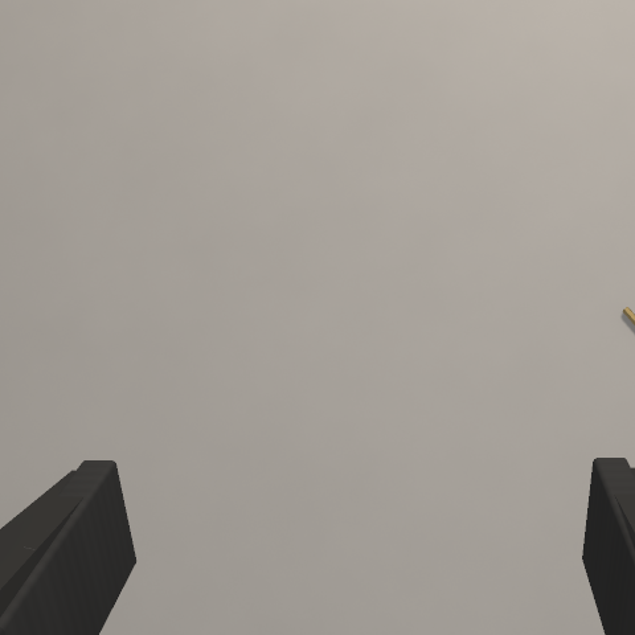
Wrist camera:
Does the end effector have to travel left to line up with point (594,216)? Write 1 for yes and 0 for no.
0
In the direction the gripper is pointing, how far off is point (594,216) in millimetres?
208 mm
